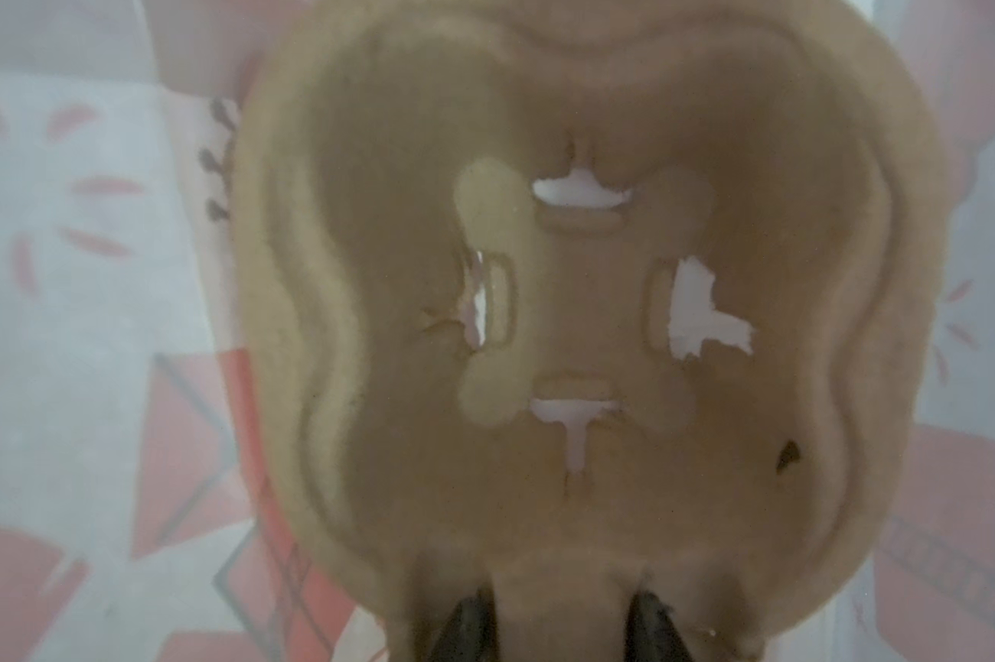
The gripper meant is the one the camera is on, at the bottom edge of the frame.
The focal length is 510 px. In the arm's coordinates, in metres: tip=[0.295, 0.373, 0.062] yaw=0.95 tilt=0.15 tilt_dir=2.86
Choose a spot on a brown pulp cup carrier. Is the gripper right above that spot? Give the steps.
Brown pulp cup carrier: pixel (399, 126)
Where the gripper would land: (543, 628)
Error right in the picture ≈ -0.026 m
Error up in the picture ≈ 0.082 m
Picture right, in the arm's axes = (cos(yaw), sin(yaw)) = (cos(0.95), sin(0.95)) = (0.582, 0.813)
Picture up, in the arm's axes = (-sin(yaw), cos(yaw)) = (-0.813, 0.582)
Move = error right × picture right + error up × picture up = -0.026 × (0.582, 0.813) + 0.082 × (-0.813, 0.582) = (-0.082, 0.027) m
Target = tip + move = (0.295, 0.373) + (-0.082, 0.027) = (0.213, 0.400) m
Distance to move = √((-0.082)² + 0.027²) = 0.086 m
Lined up (within 0.02 m)? 0.086 ≥ 0.02, so no
